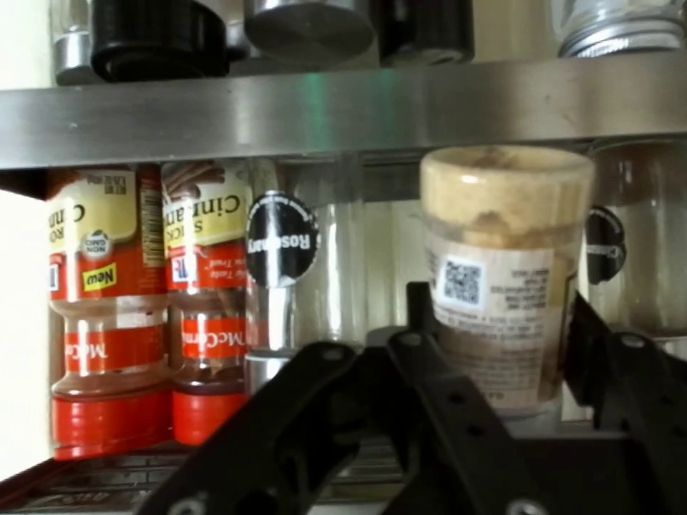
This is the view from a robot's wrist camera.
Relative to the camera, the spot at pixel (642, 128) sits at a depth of 145 mm.
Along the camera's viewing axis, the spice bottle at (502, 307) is 127 mm out.
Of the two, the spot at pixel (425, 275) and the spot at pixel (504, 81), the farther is the spot at pixel (425, 275).
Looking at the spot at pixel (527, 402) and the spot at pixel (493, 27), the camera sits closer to the spot at pixel (527, 402).
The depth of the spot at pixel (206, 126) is 162 mm.
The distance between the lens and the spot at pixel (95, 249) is 200 mm.
